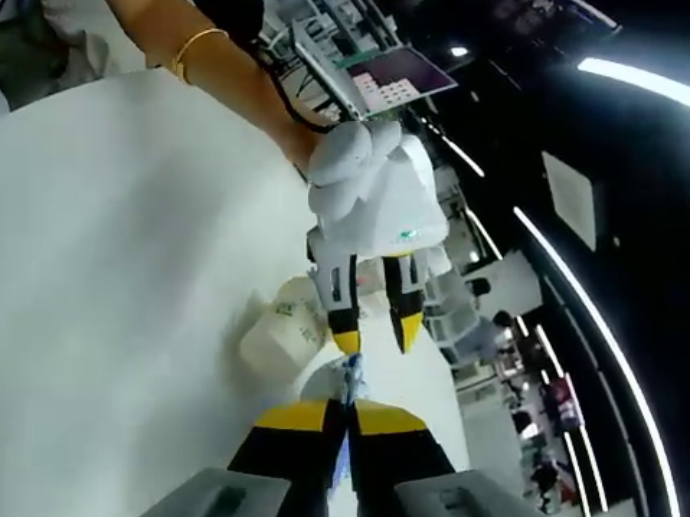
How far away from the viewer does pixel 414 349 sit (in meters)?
0.757

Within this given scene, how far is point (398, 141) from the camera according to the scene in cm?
15.5

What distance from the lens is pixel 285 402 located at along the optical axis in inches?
10.52

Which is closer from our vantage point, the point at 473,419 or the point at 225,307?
the point at 225,307

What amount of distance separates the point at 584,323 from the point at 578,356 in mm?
642

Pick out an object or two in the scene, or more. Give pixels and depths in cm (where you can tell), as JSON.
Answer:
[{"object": "white table", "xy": [64, 275]}, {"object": "cup", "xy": [280, 331], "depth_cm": 22.7}]

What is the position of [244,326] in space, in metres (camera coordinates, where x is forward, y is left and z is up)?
(0.269, 0.093, -0.063)

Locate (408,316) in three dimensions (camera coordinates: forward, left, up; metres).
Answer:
(0.265, -0.057, -0.051)

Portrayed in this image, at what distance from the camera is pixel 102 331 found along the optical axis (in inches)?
5.63

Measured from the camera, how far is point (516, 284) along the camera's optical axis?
473.8 cm

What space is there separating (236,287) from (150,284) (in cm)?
9.9

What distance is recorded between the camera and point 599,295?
3.191m

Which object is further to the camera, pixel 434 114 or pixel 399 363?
pixel 434 114

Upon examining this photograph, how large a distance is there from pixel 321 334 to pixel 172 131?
27.2 cm

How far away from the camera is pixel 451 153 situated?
5042 millimetres

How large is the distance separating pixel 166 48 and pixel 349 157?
0.235m

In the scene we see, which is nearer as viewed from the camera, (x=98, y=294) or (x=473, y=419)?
(x=98, y=294)

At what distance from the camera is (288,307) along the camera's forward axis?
0.249 meters
